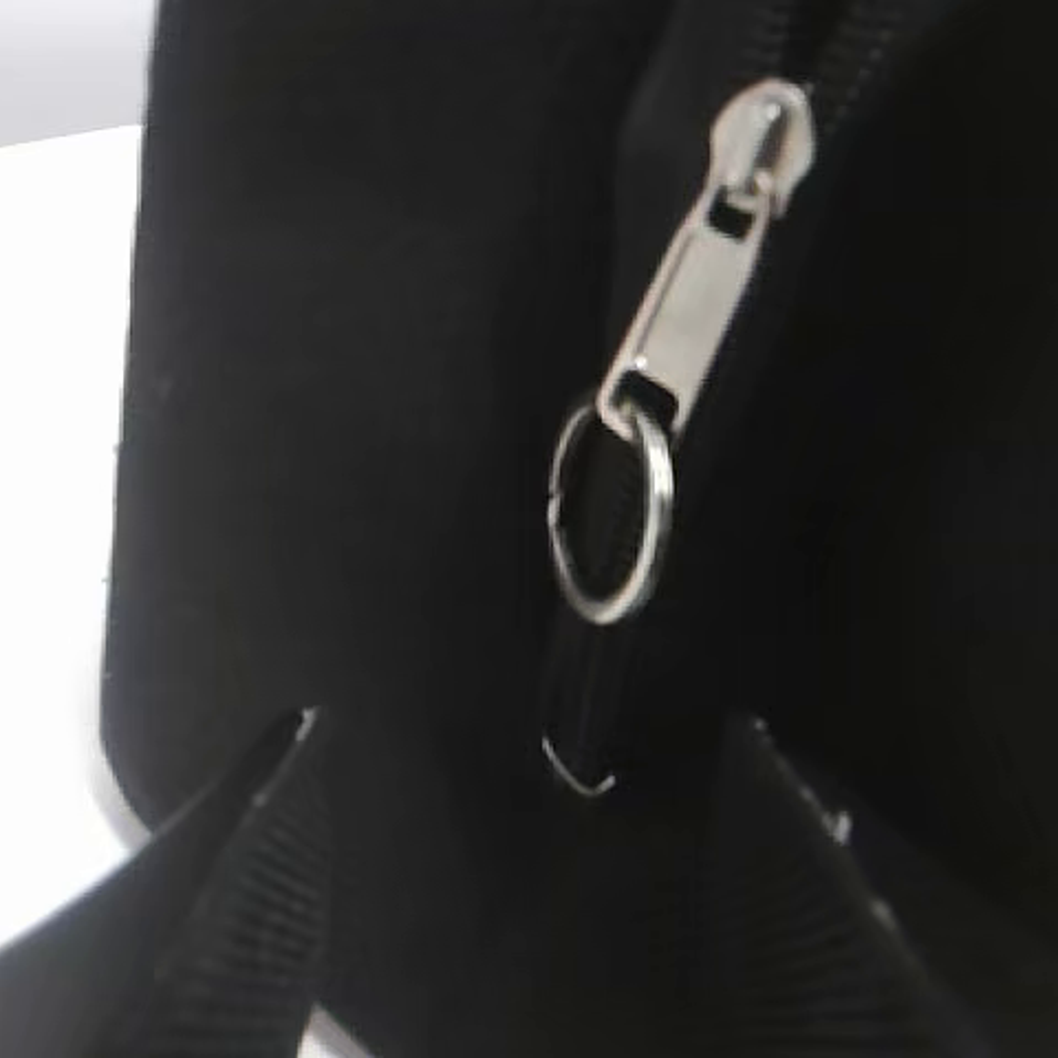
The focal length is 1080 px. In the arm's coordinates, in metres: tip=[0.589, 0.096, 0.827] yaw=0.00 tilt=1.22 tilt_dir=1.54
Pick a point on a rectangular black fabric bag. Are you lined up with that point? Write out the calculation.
Rectangular black fabric bag: pixel (355, 397)
Where the gripper would land if it went straight down: (519, 872)
Error right in the image ≈ -0.024 m
Error up in the image ≈ 0.042 m
Image right, in the arm's axes = (cos(yaw), sin(yaw)) = (cos(0.00), sin(0.00)) = (1.000, 0.000)
Image up, in the arm's axes = (-sin(yaw), cos(yaw)) = (0.000, 1.000)
Move = error right × image right + error up × image up = -0.024 × (1.000, 0.000) + 0.042 × (0.000, 1.000) = (-0.024, 0.042) m
Goal = tip + move = (0.589, 0.096) + (-0.024, 0.042) = (0.565, 0.138) m
Length of the move = √((-0.024)² + 0.042²) = 0.048 m
Lined up (within 0.02 m)? 0.048 ≥ 0.02, so no
